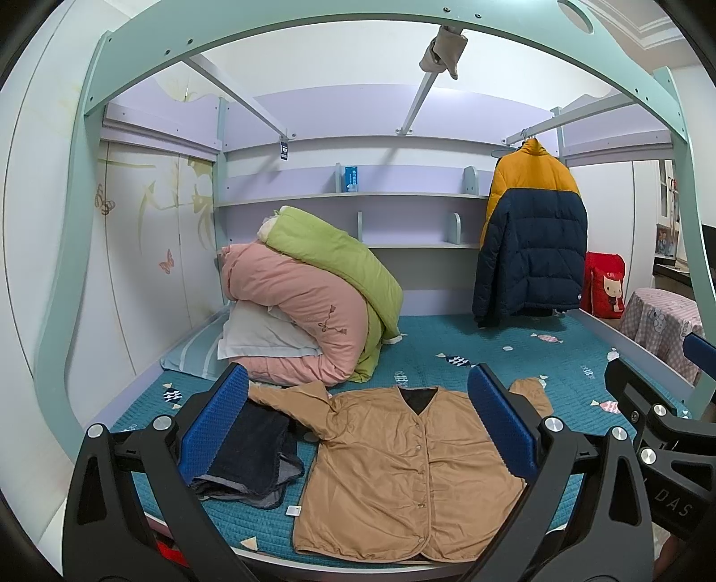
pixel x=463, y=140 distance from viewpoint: 47 inches
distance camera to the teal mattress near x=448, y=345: 44 inches
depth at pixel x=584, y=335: 41 inches
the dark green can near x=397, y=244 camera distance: not visible
